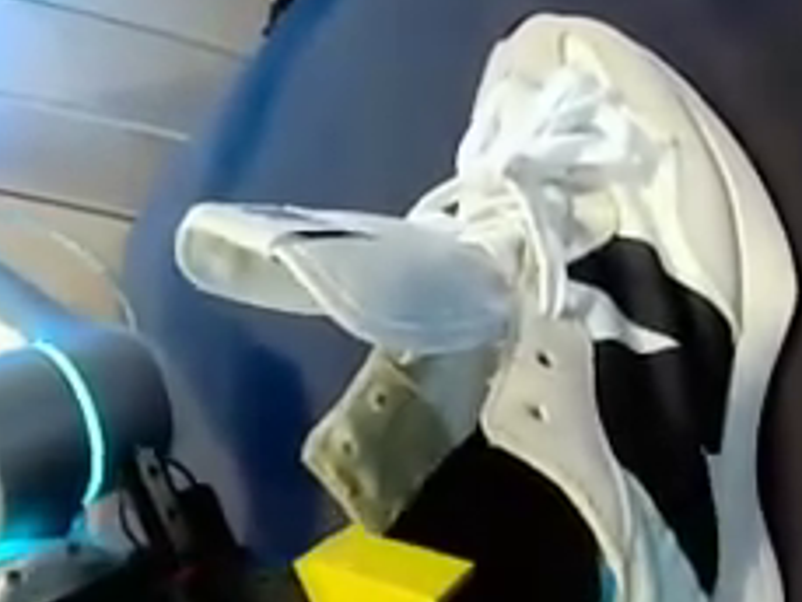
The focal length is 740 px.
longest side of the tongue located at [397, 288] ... 8 cm
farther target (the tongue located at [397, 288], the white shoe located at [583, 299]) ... the white shoe
